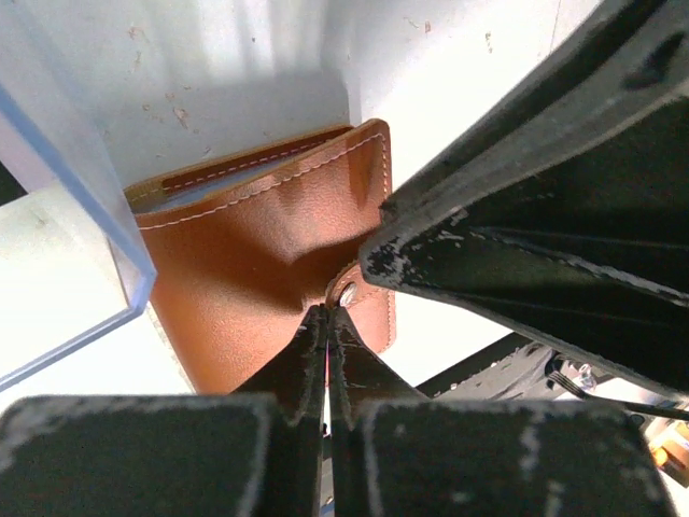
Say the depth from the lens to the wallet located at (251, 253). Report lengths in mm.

127

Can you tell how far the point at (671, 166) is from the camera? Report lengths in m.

0.079

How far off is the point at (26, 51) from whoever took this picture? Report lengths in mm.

85

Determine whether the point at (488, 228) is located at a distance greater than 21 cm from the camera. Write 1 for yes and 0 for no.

0

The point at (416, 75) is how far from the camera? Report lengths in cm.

14.2

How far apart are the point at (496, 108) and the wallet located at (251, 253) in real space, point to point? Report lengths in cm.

7.2

